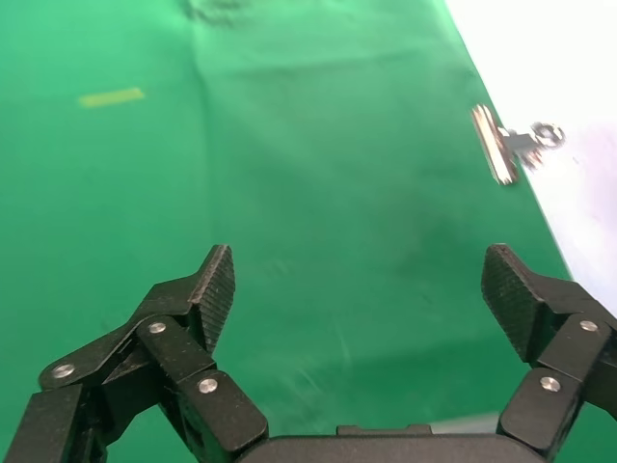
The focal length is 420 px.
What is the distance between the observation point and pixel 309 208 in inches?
11.59

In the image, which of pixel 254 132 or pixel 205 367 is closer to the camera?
pixel 205 367

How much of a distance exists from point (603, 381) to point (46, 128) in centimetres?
38.0

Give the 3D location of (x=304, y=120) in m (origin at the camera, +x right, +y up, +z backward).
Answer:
(-0.003, 0.087, -0.332)

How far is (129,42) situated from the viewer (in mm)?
377

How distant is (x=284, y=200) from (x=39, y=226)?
0.551 ft

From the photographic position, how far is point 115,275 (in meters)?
0.28

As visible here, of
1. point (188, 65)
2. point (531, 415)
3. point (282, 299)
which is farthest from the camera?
point (188, 65)

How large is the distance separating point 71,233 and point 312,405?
0.20m

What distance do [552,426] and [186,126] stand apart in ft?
1.05

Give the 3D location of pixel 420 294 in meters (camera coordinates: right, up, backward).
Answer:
(0.071, -0.040, -0.259)

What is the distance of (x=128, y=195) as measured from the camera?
0.31 m

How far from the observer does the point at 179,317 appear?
0.11 m

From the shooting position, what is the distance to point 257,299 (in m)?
0.27

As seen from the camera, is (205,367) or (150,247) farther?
(150,247)

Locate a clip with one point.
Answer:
[513,142]

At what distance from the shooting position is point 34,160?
0.32 meters

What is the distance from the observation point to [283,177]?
0.31 meters
